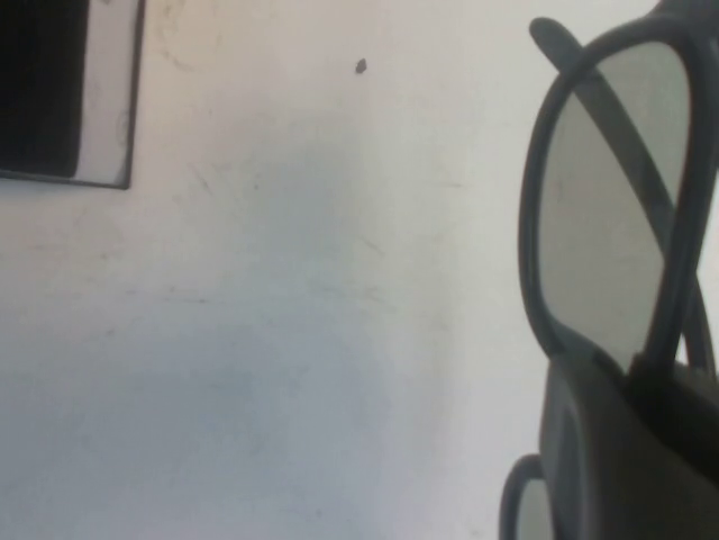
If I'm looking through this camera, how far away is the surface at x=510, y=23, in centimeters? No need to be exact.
approx. 20 centimeters

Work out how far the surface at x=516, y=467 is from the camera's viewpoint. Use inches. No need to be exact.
approx. 8 inches

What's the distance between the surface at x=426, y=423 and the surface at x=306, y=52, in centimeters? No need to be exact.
approx. 12 centimeters

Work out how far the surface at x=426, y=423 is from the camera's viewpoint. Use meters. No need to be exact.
approx. 0.21 meters

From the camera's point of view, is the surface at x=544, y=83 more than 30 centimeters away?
no

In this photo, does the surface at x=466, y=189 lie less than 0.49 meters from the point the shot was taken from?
yes

